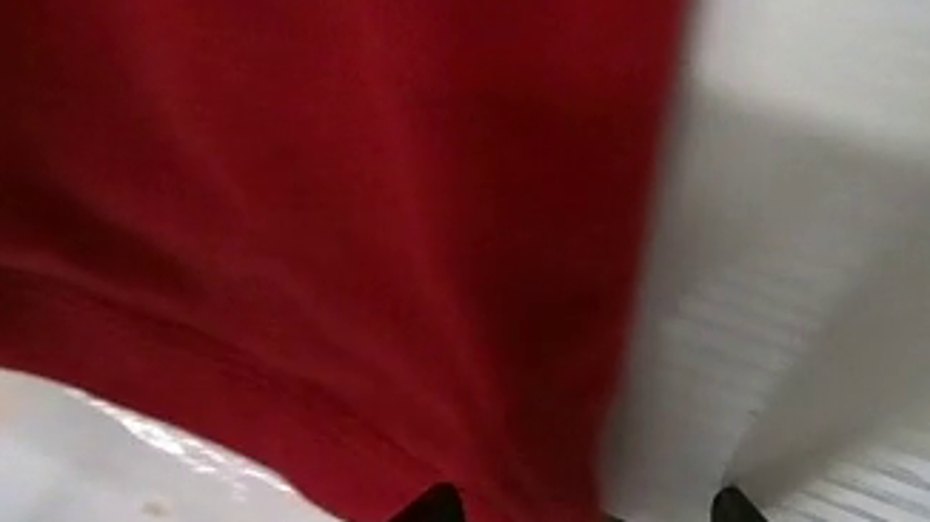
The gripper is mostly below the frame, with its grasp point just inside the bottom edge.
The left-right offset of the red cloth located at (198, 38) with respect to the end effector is 4 cm to the left.
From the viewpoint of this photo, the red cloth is 11 cm away.
